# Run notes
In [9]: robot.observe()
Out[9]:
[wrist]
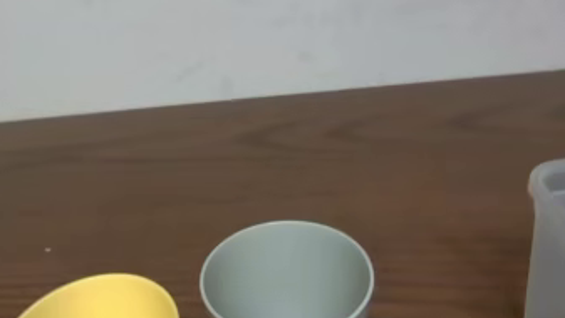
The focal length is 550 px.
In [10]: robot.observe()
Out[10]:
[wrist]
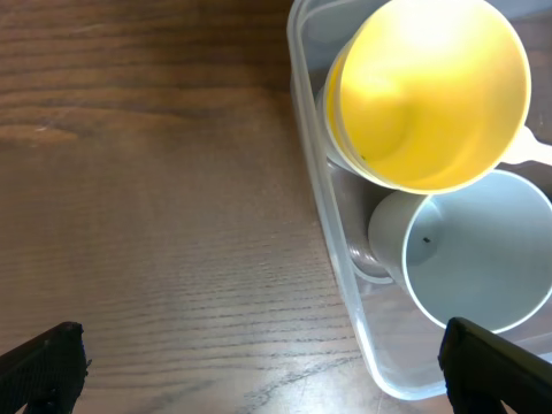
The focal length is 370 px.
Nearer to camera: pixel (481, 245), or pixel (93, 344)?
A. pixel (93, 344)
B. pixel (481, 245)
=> B.
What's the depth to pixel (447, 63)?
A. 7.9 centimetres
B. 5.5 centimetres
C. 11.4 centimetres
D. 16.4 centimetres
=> D.
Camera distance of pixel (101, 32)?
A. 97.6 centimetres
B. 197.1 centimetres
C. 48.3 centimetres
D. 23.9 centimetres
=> D.
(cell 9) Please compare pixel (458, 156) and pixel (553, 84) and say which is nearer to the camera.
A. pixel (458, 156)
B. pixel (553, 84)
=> A.
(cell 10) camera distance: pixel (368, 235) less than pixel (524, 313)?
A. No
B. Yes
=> A.
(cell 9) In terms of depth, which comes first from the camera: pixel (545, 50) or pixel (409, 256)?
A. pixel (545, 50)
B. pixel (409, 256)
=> B.
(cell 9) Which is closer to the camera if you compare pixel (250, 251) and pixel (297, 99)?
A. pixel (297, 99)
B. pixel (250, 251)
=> B.
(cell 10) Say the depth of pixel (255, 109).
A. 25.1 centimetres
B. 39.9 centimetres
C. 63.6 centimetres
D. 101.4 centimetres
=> A.
